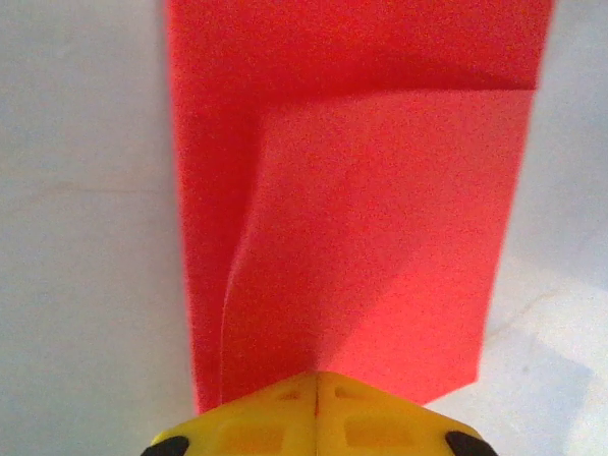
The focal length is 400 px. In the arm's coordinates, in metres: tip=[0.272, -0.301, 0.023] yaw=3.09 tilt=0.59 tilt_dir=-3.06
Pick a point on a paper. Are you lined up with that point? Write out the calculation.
Paper: pixel (371, 224)
Going straight down, the gripper lands at: (304, 379)
Error right in the image ~ 0.016 m
Error up in the image ~ 0.038 m
Image right, in the arm's axes = (cos(yaw), sin(yaw)) = (cos(3.09), sin(3.09)) = (-0.999, 0.052)
Image up, in the arm's axes = (-sin(yaw), cos(yaw)) = (-0.052, -0.999)
Move = error right * image right + error up * image up = 0.016 * (-0.999, 0.052) + 0.038 * (-0.052, -0.999) = (-0.018, -0.037) m
New position = tip + move = (0.272, -0.301) + (-0.018, -0.037) = (0.254, -0.338) m
Length of the move = sqrt((-0.018)**2 + (-0.037)**2) = 0.041 m
Lined up (within 0.02 m)? 0.041 >= 0.02, so no
